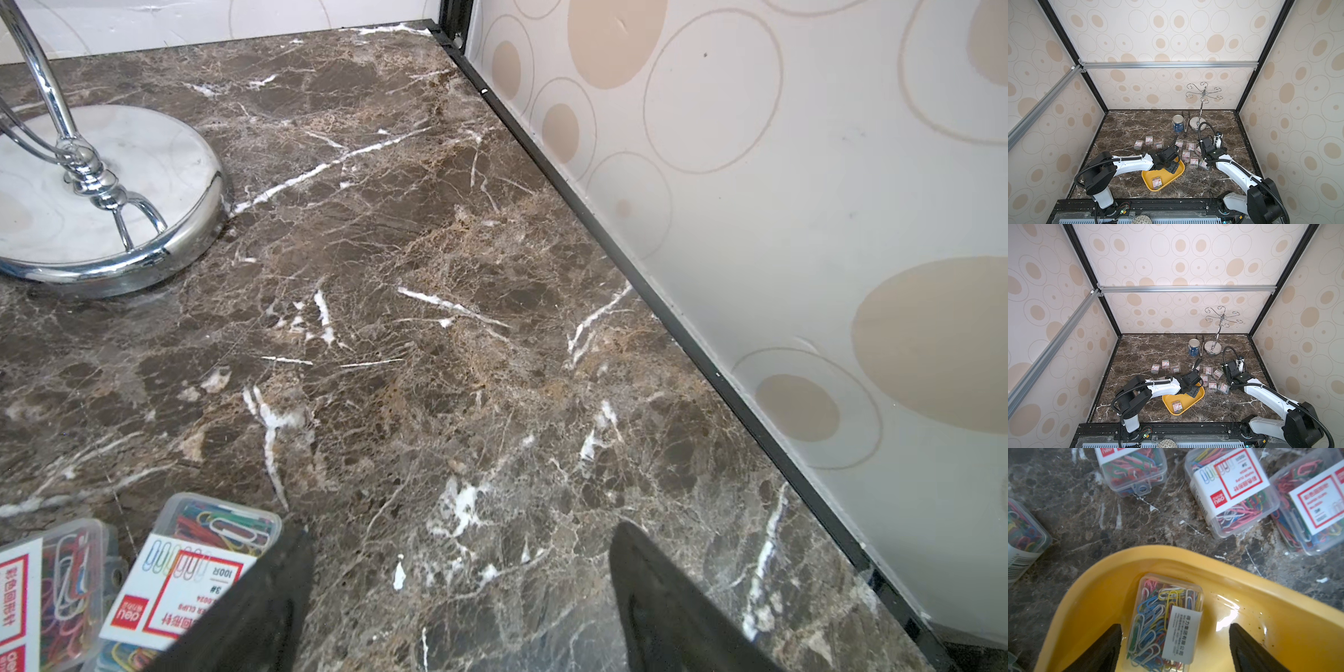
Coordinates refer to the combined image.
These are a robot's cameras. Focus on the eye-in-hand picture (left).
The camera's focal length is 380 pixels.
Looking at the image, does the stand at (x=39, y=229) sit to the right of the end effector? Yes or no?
no
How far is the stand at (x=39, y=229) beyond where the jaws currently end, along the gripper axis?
approx. 16.0 centimeters
